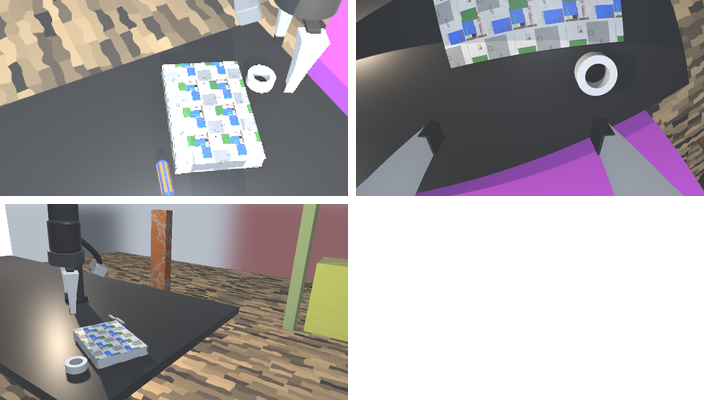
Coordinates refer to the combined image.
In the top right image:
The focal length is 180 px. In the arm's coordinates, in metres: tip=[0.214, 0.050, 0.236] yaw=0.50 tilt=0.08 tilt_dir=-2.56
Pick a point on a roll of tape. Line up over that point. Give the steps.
Roll of tape: at (604, 81)
Spot straight below the gripper: (530, 65)
Offset right in the picture ~ 0.095 m
Offset up in the picture ~ -0.016 m
Picture right, in the arm's axes = (cos(yaw), sin(yaw)) = (cos(0.50), sin(0.50)) = (0.878, 0.479)
Picture up, in the arm's axes = (-sin(yaw), cos(yaw)) = (-0.479, 0.878)
Move = offset right * picture right + offset up * picture up = 0.095 * (0.878, 0.479) + (-0.016) * (-0.479, 0.878) = (0.091, 0.031) m
New position = tip + move = (0.214, 0.050) + (0.091, 0.031) = (0.305, 0.081) m
Distance to move = sqrt(0.091**2 + 0.031**2) = 0.096 m
Lined up before moving (within 0.02 m)? 0.096 >= 0.02, so no
